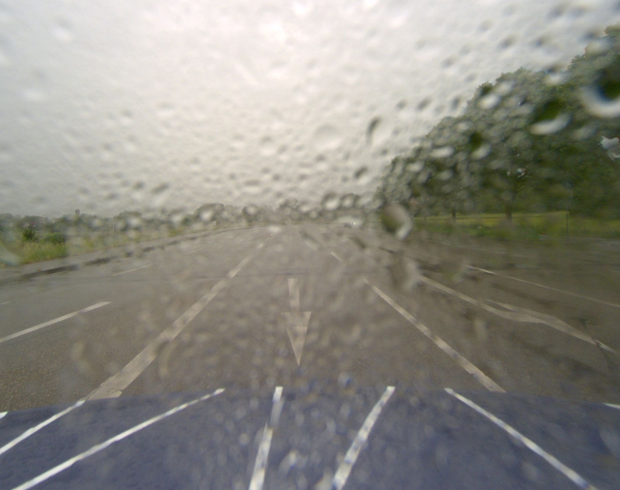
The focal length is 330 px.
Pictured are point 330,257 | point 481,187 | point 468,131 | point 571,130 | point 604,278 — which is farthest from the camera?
point 481,187

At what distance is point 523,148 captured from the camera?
2387 cm

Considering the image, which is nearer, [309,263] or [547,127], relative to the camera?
[309,263]

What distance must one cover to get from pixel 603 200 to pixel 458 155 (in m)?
45.0

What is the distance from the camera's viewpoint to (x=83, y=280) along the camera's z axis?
978cm

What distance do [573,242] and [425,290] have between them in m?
14.4

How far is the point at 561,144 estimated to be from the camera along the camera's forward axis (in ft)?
58.6

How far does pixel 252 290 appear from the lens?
7469 millimetres

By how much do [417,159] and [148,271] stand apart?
106 feet

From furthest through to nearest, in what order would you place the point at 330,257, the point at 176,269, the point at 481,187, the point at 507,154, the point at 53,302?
the point at 481,187 → the point at 507,154 → the point at 330,257 → the point at 176,269 → the point at 53,302

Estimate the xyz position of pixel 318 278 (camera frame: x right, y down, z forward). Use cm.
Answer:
(15, 88, 886)

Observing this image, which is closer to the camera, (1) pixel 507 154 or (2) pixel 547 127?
(2) pixel 547 127

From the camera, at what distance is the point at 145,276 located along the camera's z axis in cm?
1004

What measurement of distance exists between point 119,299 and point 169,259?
24.3 feet

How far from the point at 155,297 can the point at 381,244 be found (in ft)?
43.1

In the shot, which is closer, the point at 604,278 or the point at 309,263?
the point at 604,278

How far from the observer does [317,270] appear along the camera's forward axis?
10325 mm

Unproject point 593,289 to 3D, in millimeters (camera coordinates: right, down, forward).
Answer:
(5759, 878, 7495)

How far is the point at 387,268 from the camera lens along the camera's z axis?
10450 mm

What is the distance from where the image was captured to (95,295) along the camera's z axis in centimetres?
763

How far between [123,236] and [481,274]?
2456cm

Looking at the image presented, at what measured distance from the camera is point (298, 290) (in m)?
7.65

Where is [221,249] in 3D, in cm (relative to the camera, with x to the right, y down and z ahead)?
(-499, 24, 1777)
